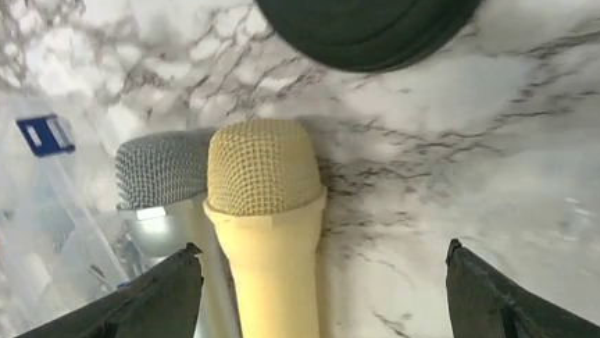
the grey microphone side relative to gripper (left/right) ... left
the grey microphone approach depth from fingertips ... 8.8 cm
